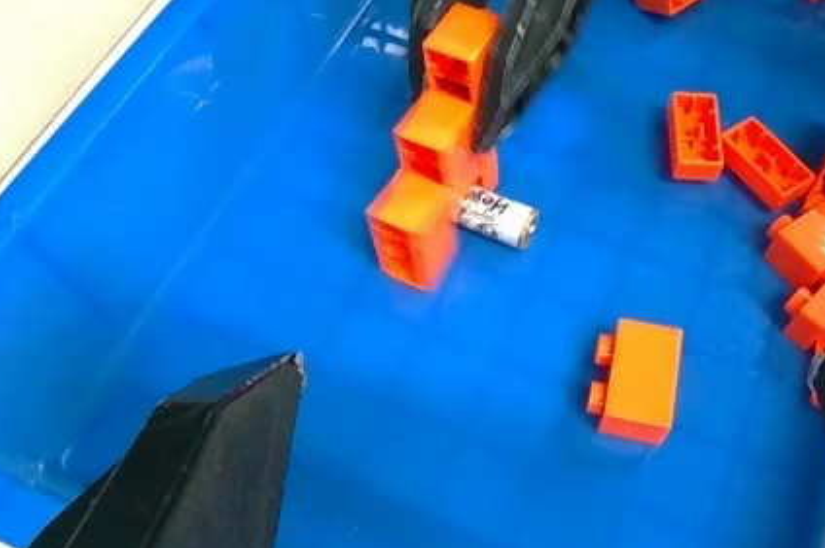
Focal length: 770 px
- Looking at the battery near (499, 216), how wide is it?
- 1.4 cm.
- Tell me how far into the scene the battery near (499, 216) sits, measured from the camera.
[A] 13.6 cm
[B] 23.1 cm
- B
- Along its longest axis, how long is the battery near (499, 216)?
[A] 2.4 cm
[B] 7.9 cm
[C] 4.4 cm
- A
